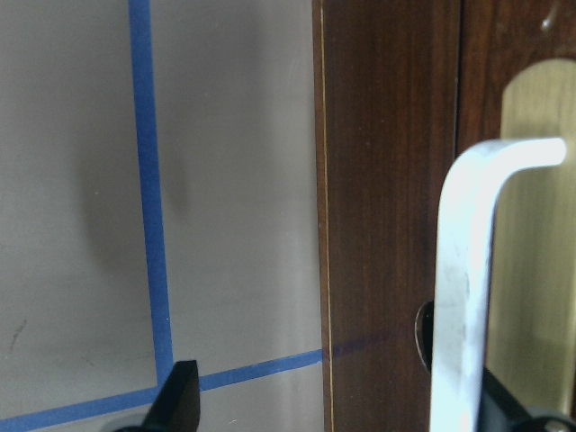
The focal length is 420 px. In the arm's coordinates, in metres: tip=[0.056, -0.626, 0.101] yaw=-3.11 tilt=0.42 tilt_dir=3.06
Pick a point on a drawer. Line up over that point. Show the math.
Drawer: pixel (487, 36)
Where the gripper would land: (241, 286)
Error right in the image ≈ 0.056 m
Error up in the image ≈ 0.120 m
Image right, in the arm's axes = (cos(yaw), sin(yaw)) = (cos(-3.11), sin(-3.11)) = (-1.000, -0.032)
Image up, in the arm's axes = (-sin(yaw), cos(yaw)) = (0.032, -1.000)
Move = error right × image right + error up × image up = 0.056 × (-1.000, -0.032) + 0.120 × (0.032, -1.000) = (-0.052, -0.122) m
Target = tip + move = (0.056, -0.626) + (-0.052, -0.122) = (0.004, -0.748) m
Length of the move = √((-0.052)² + (-0.122)²) = 0.133 m
Lined up before moving (within 0.02 m)? 0.133 ≥ 0.02, so no
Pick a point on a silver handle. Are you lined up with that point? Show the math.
Silver handle: pixel (464, 270)
Where the gripper would land: (241, 286)
Error right in the image ≈ 0.012 m
Error up in the image ≈ 0.052 m
Image right, in the arm's axes = (cos(yaw), sin(yaw)) = (cos(-3.11), sin(-3.11)) = (-1.000, -0.032)
Image up, in the arm's axes = (-sin(yaw), cos(yaw)) = (0.032, -1.000)
Move = error right × image right + error up × image up = 0.012 × (-1.000, -0.032) + 0.052 × (0.032, -1.000) = (-0.010, -0.052) m
Target = tip + move = (0.056, -0.626) + (-0.010, -0.052) = (0.046, -0.678) m
Length of the move = √((-0.010)² + (-0.052)²) = 0.053 m
Lined up (within 0.02 m)? 0.053 ≥ 0.02, so no
